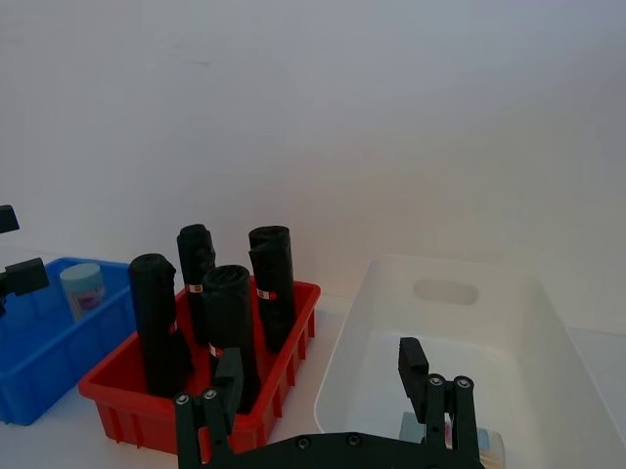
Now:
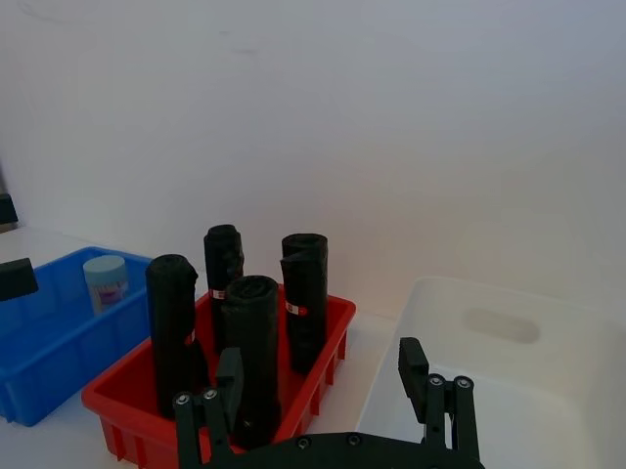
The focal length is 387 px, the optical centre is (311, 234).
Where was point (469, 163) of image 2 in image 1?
[409, 154]
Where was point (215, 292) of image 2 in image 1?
[191, 287]
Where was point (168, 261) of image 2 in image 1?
[148, 259]
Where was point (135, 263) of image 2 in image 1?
[110, 269]
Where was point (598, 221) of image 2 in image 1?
[518, 196]
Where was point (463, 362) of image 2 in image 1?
[413, 326]
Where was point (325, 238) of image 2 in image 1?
[287, 229]
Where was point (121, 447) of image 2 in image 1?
[119, 430]
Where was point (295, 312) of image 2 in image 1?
[266, 297]
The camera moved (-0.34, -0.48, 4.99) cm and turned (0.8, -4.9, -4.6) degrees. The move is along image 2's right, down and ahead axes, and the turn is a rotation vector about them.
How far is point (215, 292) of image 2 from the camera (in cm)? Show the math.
Same point in image 1: (191, 287)
Lens distortion: small
With the camera's turn undone = (191, 287) rotated by (-0.8, 4.9, 4.6) degrees = (222, 283)
Disparity in y = 283 - 292 = -9 px, too small to triangulate
Depth ≈ 42.6 cm
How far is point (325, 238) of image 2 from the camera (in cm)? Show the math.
Same point in image 1: (287, 229)
Lens distortion: small
With the camera's turn undone = (287, 229) rotated by (-0.8, 4.9, 4.6) degrees = (320, 234)
Disparity in x = 320 - 325 = -5 px, too small to triangulate
Depth ≈ 39.1 cm
